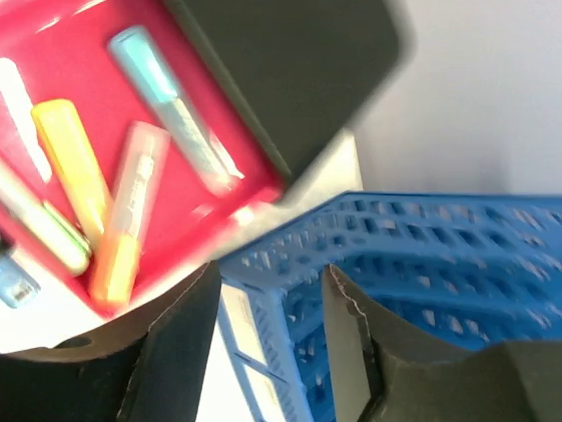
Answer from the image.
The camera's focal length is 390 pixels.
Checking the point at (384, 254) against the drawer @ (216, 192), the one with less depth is the drawer @ (216, 192).
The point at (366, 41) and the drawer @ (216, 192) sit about 7.2in from each other.
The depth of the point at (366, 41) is 13.3in.
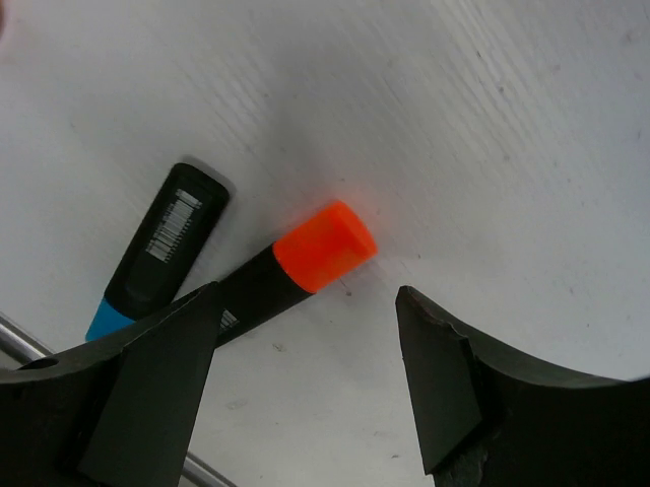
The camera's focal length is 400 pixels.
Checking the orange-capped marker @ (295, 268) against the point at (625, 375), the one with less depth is the orange-capped marker @ (295, 268).
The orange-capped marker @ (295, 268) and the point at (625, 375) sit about 6.4in from each other.
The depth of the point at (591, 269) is 6.3in.
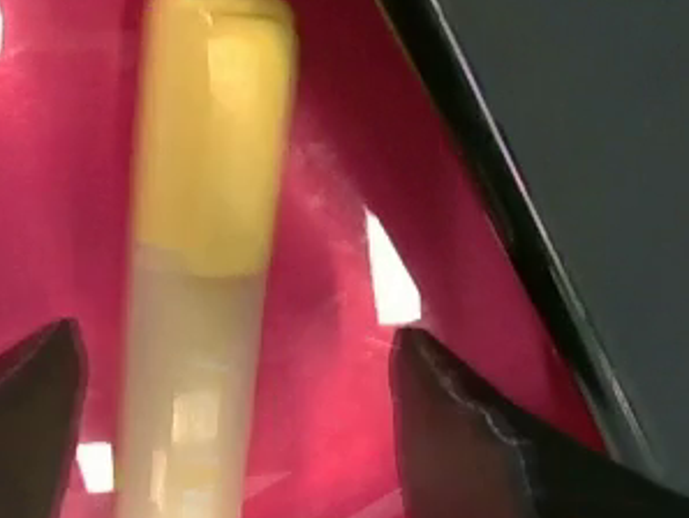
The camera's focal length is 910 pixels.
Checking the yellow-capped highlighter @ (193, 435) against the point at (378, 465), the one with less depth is the yellow-capped highlighter @ (193, 435).
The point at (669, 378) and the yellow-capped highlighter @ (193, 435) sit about 3.0in from each other.
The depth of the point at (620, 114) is 5.1in.
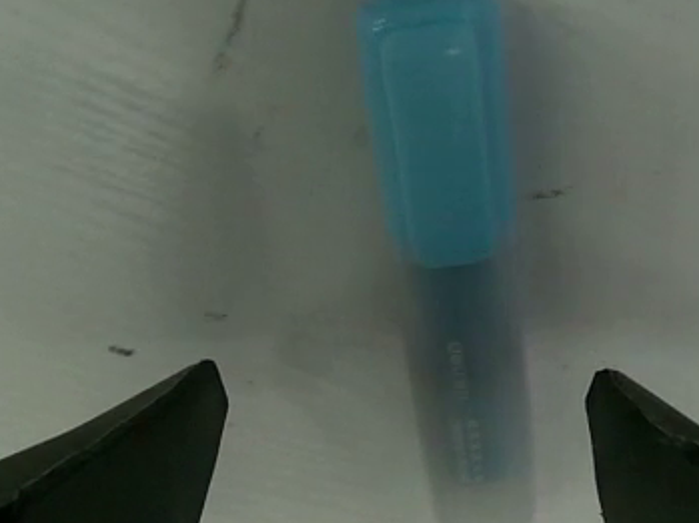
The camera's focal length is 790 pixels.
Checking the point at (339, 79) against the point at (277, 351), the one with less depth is the point at (339, 79).
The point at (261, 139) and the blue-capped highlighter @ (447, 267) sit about 1.6in from each other.
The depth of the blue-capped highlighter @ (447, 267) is 5.5in.
